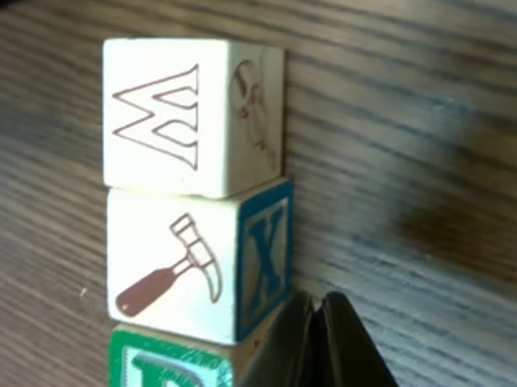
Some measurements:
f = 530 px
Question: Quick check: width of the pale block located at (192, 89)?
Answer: That'd be about 1.5 in.

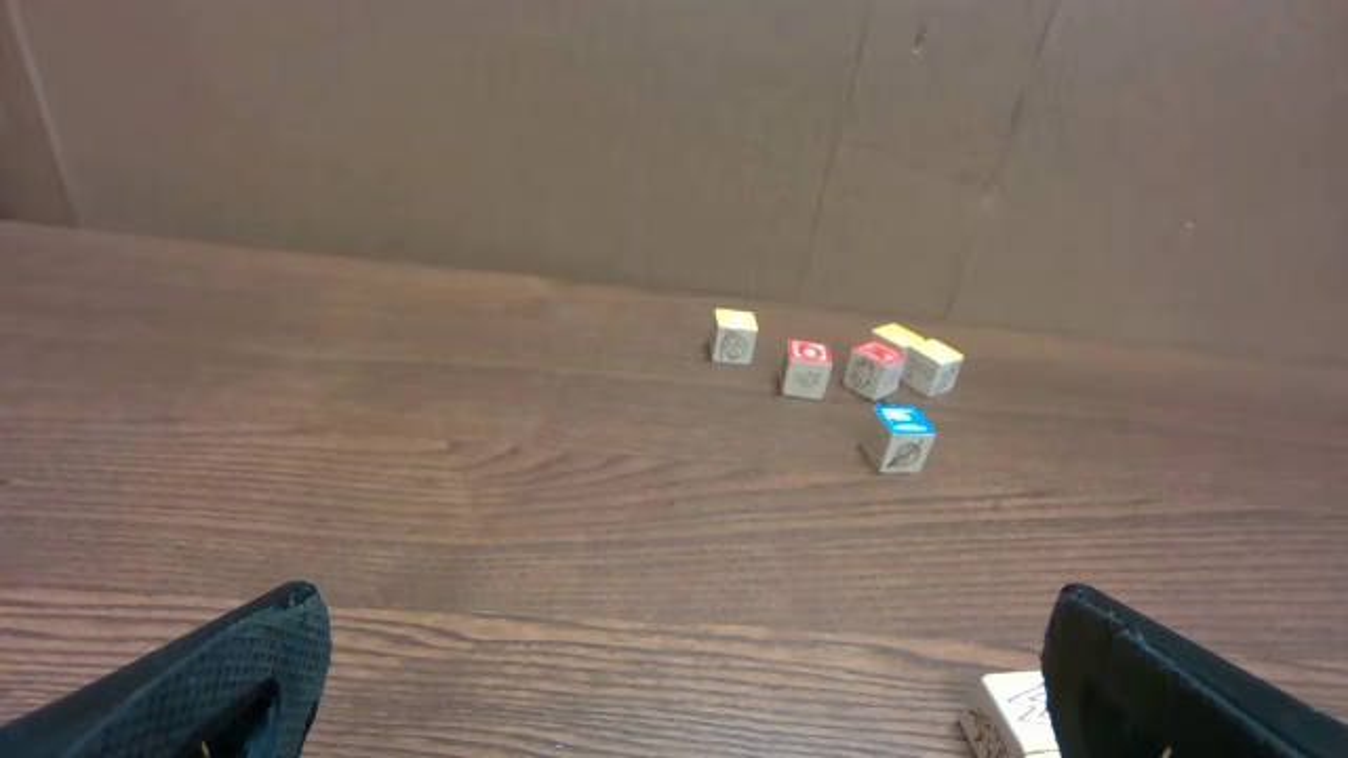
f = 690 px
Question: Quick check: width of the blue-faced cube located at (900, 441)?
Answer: That'd be about 1.4 in.

